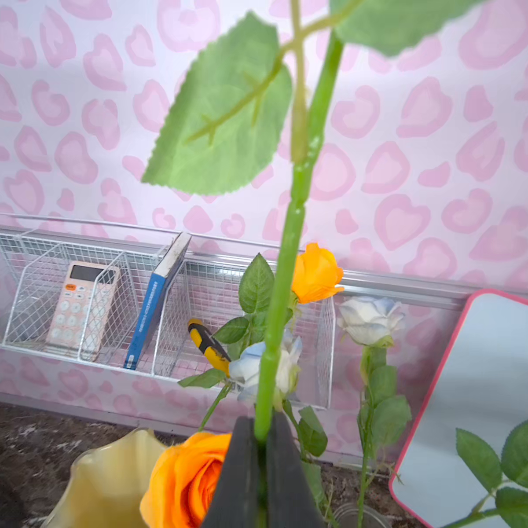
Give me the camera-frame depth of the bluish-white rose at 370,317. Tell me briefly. The bluish-white rose at 370,317 sits about 322 millimeters away.
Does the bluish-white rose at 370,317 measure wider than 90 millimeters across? No
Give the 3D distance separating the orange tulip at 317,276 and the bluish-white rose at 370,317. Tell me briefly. The distance is about 74 millimeters.
